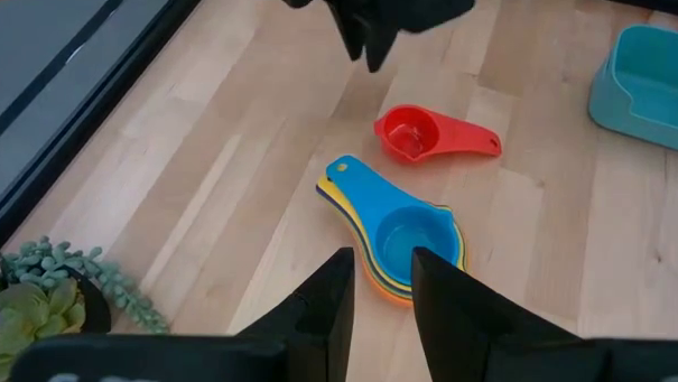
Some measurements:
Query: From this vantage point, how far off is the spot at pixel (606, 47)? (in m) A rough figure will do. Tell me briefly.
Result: The spot at pixel (606, 47) is at a depth of 0.44 m.
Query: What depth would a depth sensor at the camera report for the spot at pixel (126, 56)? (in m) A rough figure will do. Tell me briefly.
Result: In camera coordinates, the spot at pixel (126, 56) has a depth of 0.43 m.
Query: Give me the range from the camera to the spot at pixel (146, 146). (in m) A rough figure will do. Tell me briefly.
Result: Along the camera's viewing axis, the spot at pixel (146, 146) is 0.40 m out.
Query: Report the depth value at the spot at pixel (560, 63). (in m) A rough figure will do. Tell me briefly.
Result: From the viewpoint of this photo, the spot at pixel (560, 63) is 0.43 m away.
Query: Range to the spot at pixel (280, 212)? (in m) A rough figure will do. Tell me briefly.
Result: The spot at pixel (280, 212) has a depth from the camera of 0.36 m.
